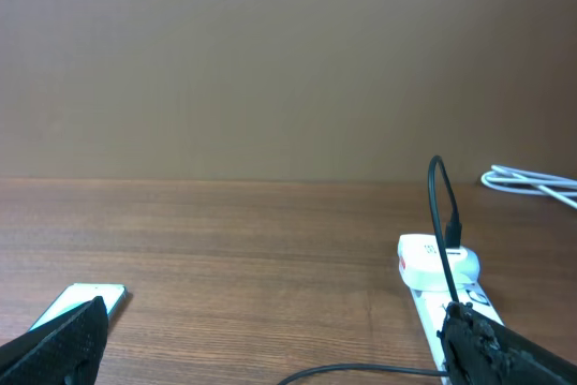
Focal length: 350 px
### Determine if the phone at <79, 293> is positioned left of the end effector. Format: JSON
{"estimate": true}

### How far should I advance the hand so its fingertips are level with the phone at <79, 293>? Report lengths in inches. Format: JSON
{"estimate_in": 8.6}

